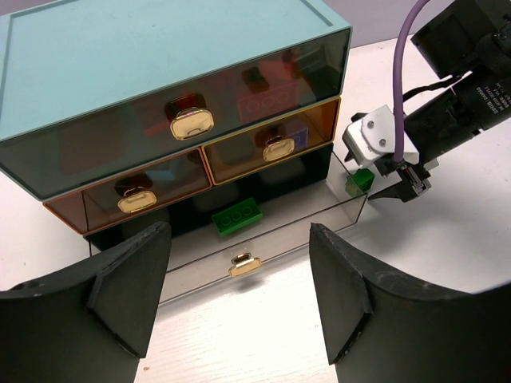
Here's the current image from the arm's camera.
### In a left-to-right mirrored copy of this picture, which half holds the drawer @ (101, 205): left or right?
right

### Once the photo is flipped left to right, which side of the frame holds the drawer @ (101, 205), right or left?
right

